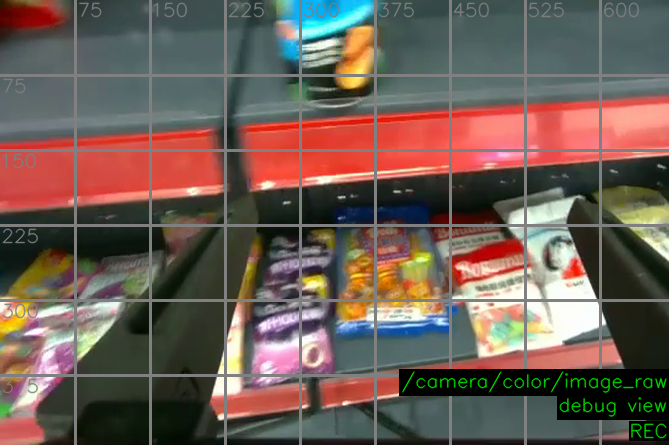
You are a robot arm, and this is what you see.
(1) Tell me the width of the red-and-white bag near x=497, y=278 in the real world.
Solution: Edge to edge, the red-and-white bag near x=497, y=278 spans 112 millimeters.
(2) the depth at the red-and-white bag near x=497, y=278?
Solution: The z-distance from the camera to the red-and-white bag near x=497, y=278 is 604 millimeters.
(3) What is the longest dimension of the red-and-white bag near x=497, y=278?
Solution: Measured along its longest side, the red-and-white bag near x=497, y=278 is about 159 millimeters.
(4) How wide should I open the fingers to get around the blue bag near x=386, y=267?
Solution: The blue bag near x=386, y=267 measures 159 millimeters across.
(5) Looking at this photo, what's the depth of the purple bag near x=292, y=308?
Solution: The purple bag near x=292, y=308 lies at roughly 588 millimeters from the camera.
